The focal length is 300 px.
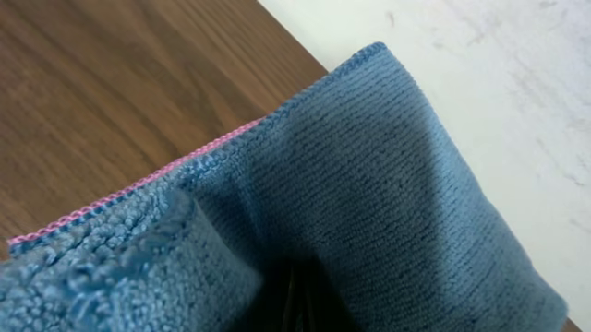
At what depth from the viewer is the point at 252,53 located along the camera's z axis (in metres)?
0.23

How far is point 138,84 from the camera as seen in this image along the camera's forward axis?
182 mm

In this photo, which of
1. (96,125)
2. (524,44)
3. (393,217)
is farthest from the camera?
(524,44)

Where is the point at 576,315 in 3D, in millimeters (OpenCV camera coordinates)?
(251, 135, 269)

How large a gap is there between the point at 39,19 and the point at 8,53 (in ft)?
0.09

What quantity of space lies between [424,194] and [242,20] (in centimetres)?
20.0

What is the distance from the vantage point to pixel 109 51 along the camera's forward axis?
18.2 centimetres

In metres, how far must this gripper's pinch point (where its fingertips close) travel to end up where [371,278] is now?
0.03

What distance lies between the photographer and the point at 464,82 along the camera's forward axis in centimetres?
21.6

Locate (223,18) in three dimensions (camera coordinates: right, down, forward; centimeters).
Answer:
(-5.7, -11.2, 22.6)

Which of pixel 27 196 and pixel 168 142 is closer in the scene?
pixel 27 196

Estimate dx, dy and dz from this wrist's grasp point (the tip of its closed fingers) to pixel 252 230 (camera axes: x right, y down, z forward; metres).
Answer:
(-0.014, -0.012, 0.006)

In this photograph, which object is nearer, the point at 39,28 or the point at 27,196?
the point at 27,196

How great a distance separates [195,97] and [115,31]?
6.4 cm

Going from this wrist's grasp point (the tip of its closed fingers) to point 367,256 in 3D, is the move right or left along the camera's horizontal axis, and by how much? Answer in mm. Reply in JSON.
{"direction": "right", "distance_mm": 24}

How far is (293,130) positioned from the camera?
95mm

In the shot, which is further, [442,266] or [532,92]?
[532,92]

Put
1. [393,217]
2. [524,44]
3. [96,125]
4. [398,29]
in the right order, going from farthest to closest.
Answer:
[398,29] > [524,44] > [96,125] > [393,217]

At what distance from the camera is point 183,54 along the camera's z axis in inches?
7.92

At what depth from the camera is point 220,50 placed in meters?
0.21

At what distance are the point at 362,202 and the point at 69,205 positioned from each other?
0.14 meters

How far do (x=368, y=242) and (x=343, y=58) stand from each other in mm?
198

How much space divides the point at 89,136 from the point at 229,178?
0.369ft

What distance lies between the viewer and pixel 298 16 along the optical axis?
25.6 cm

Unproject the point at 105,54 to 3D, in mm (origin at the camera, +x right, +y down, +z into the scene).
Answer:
(-117, -68, 180)

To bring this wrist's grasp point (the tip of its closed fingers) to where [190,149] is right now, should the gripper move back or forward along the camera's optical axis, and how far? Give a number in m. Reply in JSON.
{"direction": "forward", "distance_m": 0.085}

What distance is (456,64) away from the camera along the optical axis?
0.698 feet
